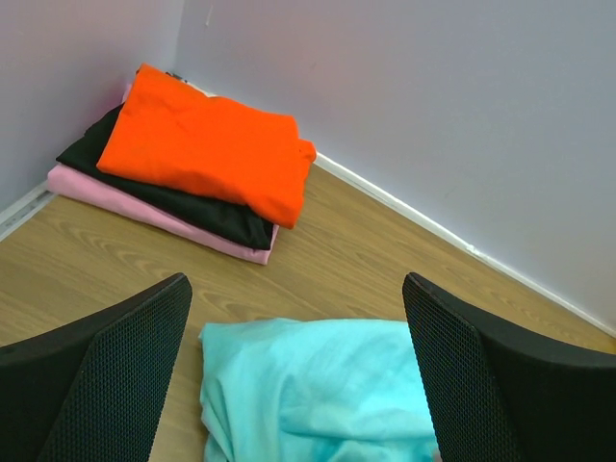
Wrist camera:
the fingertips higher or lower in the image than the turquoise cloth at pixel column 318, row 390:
higher
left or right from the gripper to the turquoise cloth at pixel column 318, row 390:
right
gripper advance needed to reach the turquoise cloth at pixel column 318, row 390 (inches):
1.4
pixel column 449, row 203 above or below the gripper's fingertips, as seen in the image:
above
